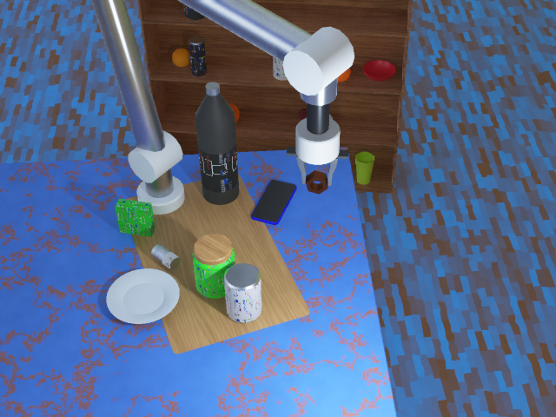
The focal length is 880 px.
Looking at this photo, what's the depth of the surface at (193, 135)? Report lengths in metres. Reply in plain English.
Maybe 3.36 metres.
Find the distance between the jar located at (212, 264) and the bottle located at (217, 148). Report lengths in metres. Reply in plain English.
Just about 0.30 metres.
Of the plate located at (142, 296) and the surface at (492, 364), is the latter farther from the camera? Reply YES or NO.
YES
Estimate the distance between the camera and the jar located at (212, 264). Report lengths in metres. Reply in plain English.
The camera is 1.79 metres from the jar located at (212, 264).
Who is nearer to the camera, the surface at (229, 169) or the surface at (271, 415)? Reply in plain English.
The surface at (271, 415) is the nearer one.
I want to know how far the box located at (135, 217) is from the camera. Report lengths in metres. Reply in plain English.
1.96 metres or so.
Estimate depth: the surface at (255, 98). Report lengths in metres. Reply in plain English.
Its depth is about 3.20 metres.
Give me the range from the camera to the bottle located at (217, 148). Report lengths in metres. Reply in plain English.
I'd say 1.95 metres.
